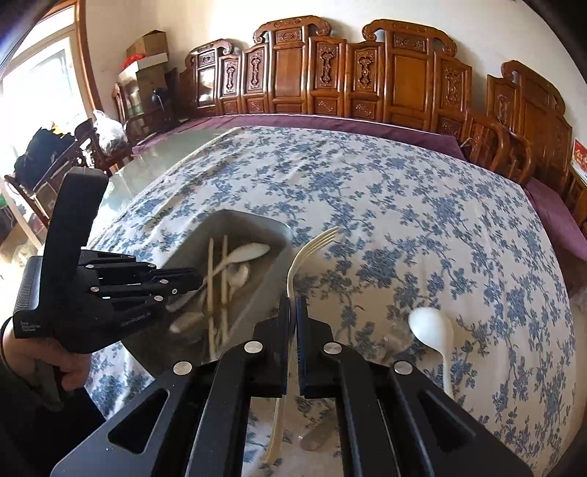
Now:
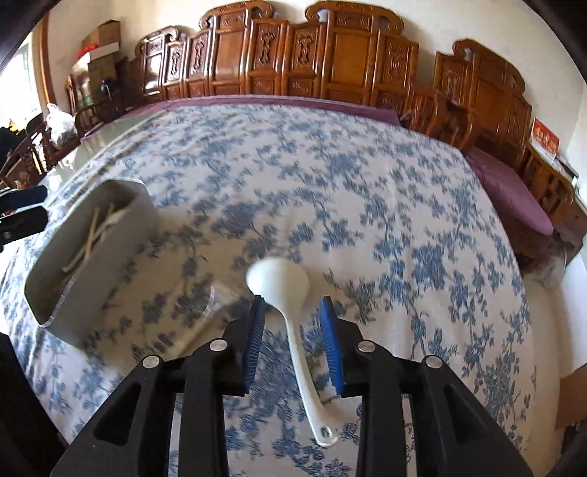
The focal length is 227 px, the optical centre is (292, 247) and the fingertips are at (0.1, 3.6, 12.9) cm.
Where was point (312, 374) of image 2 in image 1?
[455, 398]
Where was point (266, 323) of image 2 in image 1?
[420, 363]
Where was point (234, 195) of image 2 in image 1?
[368, 239]
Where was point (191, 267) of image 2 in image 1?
[350, 316]
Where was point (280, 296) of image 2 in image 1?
[443, 343]
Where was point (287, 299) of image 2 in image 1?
[446, 345]
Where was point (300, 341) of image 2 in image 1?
[449, 375]
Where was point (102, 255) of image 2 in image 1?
[258, 302]
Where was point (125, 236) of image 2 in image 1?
[275, 283]
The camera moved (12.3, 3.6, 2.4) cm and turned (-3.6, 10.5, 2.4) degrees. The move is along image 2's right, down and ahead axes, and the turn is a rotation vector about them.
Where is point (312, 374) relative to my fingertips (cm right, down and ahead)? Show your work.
Same point in image 1: (455, 398)
Lens distortion: too large to triangulate
Estimated depth: about 15.6 cm
Right of the camera: about 1.6 cm
Down from the camera: about 9.8 cm
Offset = (right, down, depth) - fingertips = (1.6, 9.8, 15.6) - (0.1, 3.6, 12.9) = (1.5, 6.2, 2.7) cm
Between the fingers? no
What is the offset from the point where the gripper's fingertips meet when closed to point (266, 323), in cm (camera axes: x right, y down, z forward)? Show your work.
Same point in image 1: (420, 363)
Lens distortion: too large to triangulate
Estimated depth: about 18.2 cm
Right of the camera: about -2.2 cm
Down from the camera: about 6.4 cm
Offset = (right, down, depth) - fingertips = (-2.2, 6.4, 18.2) - (0.1, 3.6, 12.9) = (-2.3, 2.8, 5.3) cm
Between the fingers? no
